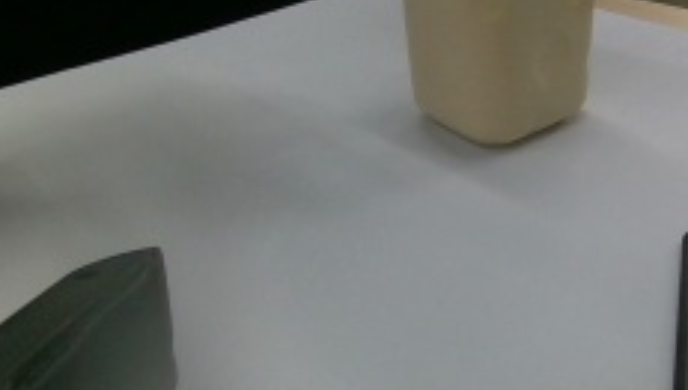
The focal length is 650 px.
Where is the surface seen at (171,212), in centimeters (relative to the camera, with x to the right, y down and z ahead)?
(-8.8, 1.0, 34.6)

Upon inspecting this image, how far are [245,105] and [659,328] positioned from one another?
1.009 ft

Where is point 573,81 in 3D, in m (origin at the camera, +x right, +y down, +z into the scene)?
(0.125, -0.062, 0.344)

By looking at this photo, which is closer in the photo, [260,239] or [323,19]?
[260,239]

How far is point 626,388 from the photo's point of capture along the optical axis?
0.671 ft

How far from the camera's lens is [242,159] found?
38.5 centimetres

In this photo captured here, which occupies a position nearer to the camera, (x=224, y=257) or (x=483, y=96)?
(x=224, y=257)

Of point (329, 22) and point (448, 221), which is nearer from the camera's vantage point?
point (448, 221)

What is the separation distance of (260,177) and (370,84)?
0.407ft

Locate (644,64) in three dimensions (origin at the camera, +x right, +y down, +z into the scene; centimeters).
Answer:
(20.0, -8.8, 41.4)

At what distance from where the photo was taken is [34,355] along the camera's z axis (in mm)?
64

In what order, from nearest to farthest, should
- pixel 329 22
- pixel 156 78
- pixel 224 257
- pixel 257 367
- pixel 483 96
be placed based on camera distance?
pixel 257 367 → pixel 224 257 → pixel 483 96 → pixel 156 78 → pixel 329 22

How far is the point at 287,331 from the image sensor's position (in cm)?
25.6

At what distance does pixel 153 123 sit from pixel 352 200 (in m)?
0.182

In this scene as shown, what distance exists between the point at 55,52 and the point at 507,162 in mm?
809

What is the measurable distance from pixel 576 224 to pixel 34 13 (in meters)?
0.865

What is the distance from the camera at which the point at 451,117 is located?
14.19 inches

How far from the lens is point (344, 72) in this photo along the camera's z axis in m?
0.475

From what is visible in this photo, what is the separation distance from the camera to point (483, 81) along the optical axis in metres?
0.327

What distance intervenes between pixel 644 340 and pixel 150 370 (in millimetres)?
193

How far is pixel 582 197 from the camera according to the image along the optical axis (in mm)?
299

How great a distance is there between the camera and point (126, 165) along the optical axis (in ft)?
1.311

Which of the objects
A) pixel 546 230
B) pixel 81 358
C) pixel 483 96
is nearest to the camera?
pixel 81 358
